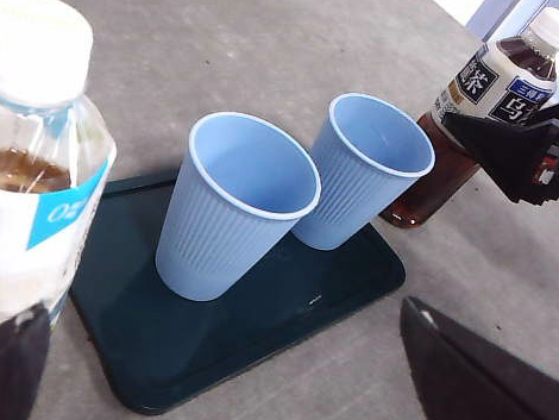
The white cap at [31, 55] sideways from the fingers: how far, in cm? Round it. Reply in plain English.
It comes to 5 centimeters left.
The bottle at [16, 152] sideways from the fingers: how far, in cm? Round it. Reply in plain English.
It comes to 6 centimeters left.
The tray at [165, 346] sideways from the fingers: how far, in cm? Round it. Reply in plain English.
It comes to 4 centimeters left.
The tray at [165, 346] — how far ahead of the fingertips along the approach axis, in cm? Round it. Reply in plain English.
Around 17 centimeters to go.
